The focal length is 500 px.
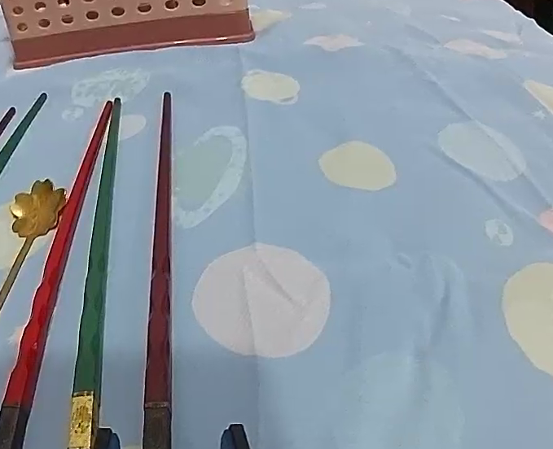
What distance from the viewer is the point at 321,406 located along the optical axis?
0.443 ft

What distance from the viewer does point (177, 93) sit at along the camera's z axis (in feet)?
0.925

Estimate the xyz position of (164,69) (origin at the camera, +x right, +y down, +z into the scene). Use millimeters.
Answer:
(-67, -102, 310)

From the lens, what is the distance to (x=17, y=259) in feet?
0.601

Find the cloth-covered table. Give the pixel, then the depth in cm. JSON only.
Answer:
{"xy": [453, 260], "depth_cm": 18.0}

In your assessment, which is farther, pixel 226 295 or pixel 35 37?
pixel 35 37

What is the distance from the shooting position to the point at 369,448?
12.5 cm

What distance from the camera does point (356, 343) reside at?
0.498ft

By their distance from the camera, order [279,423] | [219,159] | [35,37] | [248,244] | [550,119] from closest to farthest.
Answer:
[279,423] < [248,244] < [219,159] < [550,119] < [35,37]

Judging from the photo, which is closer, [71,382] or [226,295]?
[71,382]

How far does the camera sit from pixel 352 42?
0.341 meters

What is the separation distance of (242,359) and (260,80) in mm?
192

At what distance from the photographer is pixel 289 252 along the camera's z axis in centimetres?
18.3

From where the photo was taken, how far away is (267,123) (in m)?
0.252

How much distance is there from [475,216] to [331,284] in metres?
0.074

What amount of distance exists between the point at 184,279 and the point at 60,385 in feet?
0.185

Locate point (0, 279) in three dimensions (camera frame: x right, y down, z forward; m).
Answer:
(-0.106, 0.019, 0.174)

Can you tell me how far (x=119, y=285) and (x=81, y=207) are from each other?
0.177 ft
